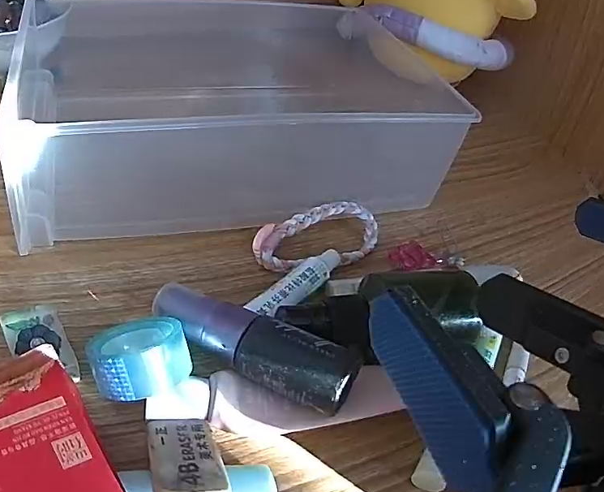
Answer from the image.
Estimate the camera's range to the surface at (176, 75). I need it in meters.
about 0.345 m
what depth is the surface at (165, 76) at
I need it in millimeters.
about 342 mm
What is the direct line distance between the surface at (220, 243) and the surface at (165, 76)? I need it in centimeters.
about 15.8 cm
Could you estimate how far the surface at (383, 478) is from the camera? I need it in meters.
about 0.193 m
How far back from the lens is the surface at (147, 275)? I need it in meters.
about 0.235 m
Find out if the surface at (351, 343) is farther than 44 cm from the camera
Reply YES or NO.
NO
